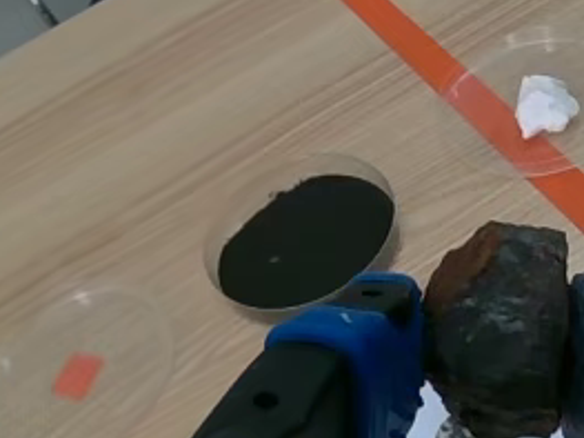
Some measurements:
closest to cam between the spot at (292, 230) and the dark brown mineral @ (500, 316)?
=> Should be the dark brown mineral @ (500, 316).
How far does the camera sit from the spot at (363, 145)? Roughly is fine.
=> The depth is 42 cm.
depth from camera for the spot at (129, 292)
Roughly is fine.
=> It's about 41 cm away.
